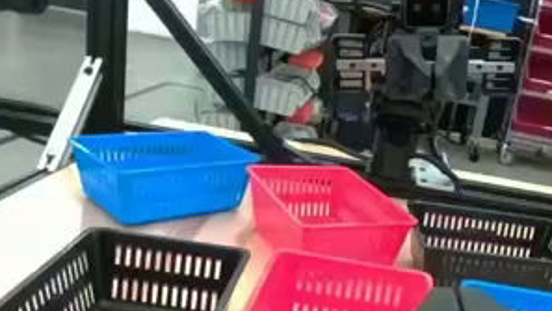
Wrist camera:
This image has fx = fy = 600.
Depth estimate for the point at (x=227, y=79), please. Answer: roughly 74.8 cm
Distance of the point at (x=144, y=263) from camera < 100 cm? Answer: yes
For the point at (x=205, y=237) and the point at (x=281, y=23), which is farther from the camera? Answer: the point at (x=281, y=23)
Where along the depth axis is the point at (x=430, y=226), counting from the camera? Answer: roughly 56.3 cm
